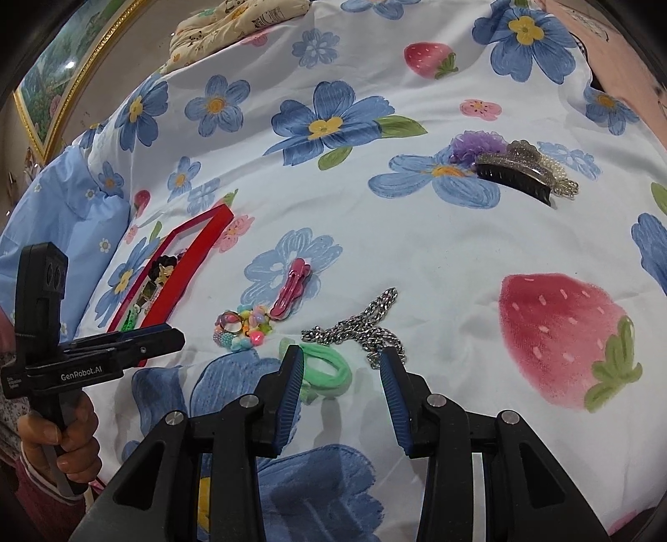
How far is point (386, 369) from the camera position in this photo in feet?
0.347

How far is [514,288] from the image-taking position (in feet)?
0.463

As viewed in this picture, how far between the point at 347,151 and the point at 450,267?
0.285m

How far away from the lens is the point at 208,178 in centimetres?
54.1

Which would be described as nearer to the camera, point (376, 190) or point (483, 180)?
point (483, 180)

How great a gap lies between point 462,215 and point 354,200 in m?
0.119

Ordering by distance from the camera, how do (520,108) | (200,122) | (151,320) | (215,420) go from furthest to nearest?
1. (200,122)
2. (520,108)
3. (151,320)
4. (215,420)

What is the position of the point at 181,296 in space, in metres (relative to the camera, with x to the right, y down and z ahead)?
(-0.217, 0.014, 0.306)

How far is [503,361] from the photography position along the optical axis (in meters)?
0.121

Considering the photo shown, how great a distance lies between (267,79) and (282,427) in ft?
2.157

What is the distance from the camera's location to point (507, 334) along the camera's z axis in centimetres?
12.8

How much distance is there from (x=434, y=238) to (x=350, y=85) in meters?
0.463

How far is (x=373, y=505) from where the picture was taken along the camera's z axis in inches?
3.77

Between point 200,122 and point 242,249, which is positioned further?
point 200,122

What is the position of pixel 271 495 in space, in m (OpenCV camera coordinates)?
(-0.038, 0.117, 0.104)

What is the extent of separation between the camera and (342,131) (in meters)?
0.400

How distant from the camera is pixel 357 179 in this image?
30.6cm
